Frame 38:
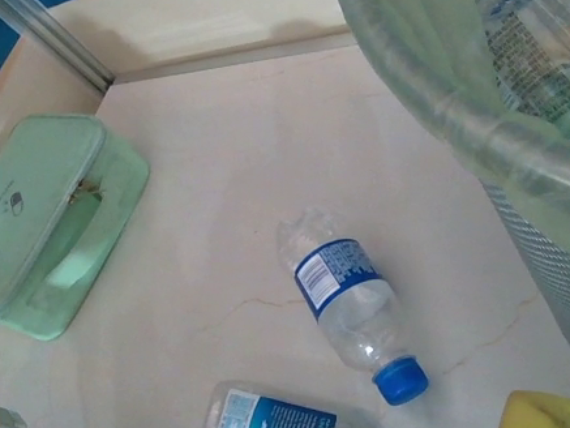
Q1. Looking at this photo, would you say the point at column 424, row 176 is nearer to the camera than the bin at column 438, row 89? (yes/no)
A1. no

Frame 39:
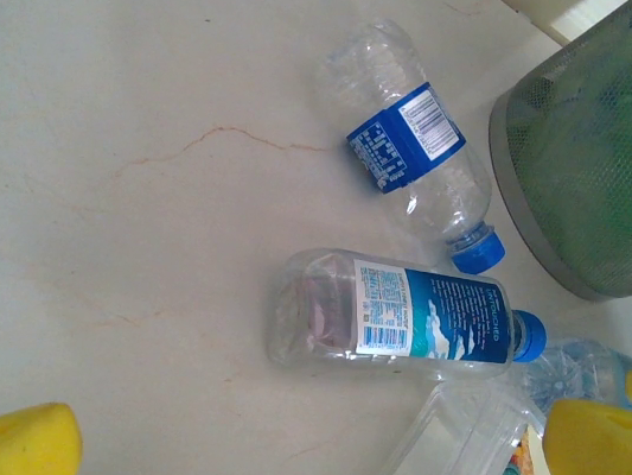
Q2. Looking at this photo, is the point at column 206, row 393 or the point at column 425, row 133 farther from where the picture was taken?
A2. point at column 425, row 133

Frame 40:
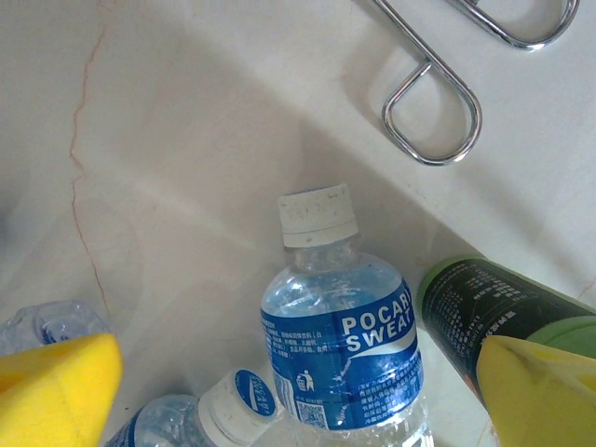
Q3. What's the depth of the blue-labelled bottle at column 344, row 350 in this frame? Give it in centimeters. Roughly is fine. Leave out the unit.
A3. 13

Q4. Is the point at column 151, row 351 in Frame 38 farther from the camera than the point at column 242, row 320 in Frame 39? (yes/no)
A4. yes

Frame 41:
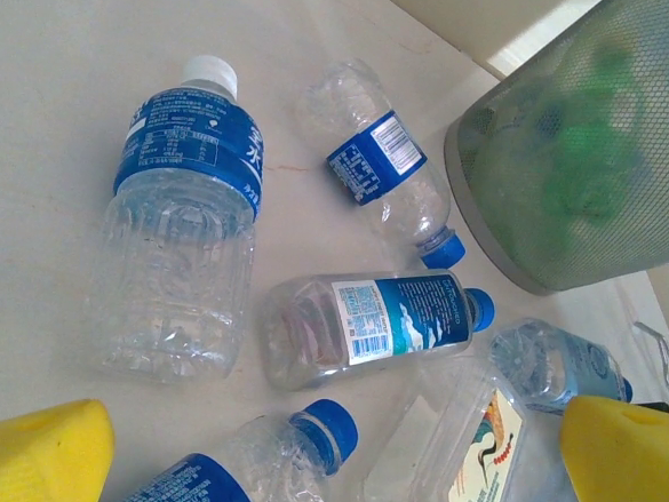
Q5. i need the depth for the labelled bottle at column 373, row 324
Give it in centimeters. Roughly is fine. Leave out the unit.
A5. 22

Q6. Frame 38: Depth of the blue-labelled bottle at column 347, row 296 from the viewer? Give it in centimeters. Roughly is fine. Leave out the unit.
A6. 35

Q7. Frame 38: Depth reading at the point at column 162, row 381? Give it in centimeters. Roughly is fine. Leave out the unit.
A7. 46

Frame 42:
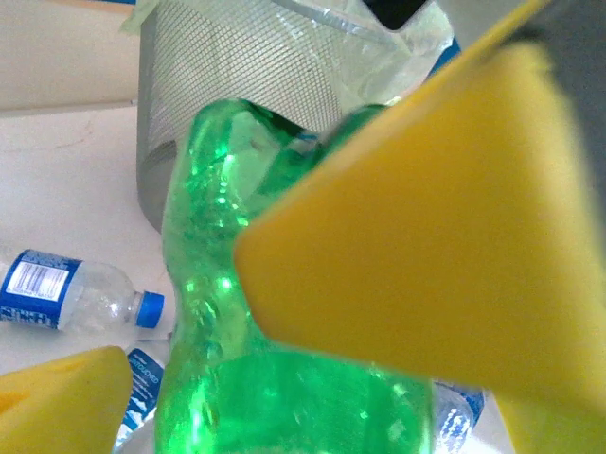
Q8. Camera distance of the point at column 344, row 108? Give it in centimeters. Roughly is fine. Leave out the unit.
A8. 30

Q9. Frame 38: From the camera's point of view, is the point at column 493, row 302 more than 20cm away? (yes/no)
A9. yes

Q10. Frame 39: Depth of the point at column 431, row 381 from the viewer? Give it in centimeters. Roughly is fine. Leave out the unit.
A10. 26

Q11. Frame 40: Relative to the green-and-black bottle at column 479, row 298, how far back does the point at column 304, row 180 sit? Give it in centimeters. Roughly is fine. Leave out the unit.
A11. 4

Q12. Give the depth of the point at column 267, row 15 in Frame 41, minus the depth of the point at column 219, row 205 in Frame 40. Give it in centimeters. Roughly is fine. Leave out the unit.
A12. 17

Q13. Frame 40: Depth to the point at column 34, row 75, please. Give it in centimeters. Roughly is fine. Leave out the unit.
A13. 18

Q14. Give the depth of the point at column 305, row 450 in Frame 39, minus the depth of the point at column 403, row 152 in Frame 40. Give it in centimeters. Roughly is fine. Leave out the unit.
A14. 4

